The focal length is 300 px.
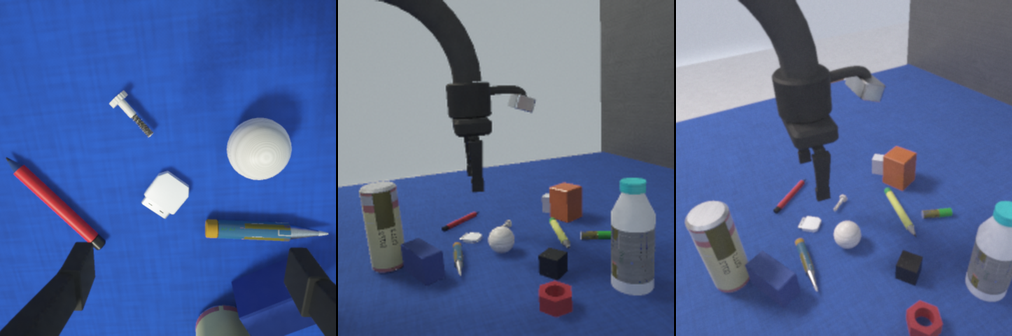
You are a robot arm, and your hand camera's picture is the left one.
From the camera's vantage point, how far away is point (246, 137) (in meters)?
0.191

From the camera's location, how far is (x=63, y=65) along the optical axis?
0.217 meters

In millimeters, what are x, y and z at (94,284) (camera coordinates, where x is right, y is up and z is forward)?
(-69, -109, 280)

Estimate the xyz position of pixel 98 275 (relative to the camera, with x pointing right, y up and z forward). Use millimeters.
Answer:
(-64, -100, 276)

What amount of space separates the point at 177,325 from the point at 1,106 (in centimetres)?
25.1

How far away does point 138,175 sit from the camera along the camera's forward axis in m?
0.242

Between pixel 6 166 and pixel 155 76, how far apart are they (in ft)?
0.468

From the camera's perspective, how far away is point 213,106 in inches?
8.68

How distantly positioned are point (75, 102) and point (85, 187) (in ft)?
0.227

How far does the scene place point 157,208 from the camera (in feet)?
0.800

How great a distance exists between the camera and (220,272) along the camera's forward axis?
0.880 feet

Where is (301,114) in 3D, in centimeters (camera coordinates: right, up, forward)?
(9.8, 3.9, 21.9)

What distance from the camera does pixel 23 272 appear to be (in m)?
0.279

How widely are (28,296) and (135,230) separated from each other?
5.17 inches

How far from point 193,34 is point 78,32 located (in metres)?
0.081

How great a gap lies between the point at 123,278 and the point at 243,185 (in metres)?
0.140

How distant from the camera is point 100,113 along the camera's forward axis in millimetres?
227

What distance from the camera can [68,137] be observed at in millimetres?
234
